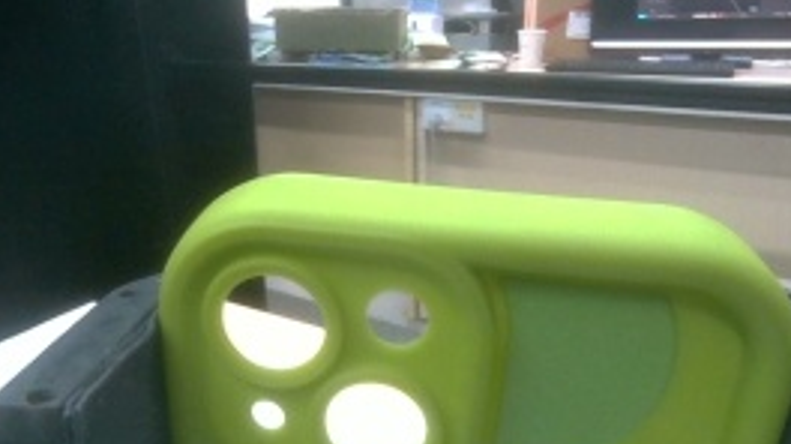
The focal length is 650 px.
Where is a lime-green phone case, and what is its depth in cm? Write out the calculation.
Position in the image: (573, 412)
Opposite edges: (172, 397), (789, 397)
Apparent size = 789 − 172 = 617 px
Actual size ≈ 6.9 cm
Depth = focal length × actual size ÷ apparent size = 650 × 6.9 ÷ 617 = 7.3 cm
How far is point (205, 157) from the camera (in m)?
1.49
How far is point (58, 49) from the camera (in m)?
1.35
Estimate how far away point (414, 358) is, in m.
0.07
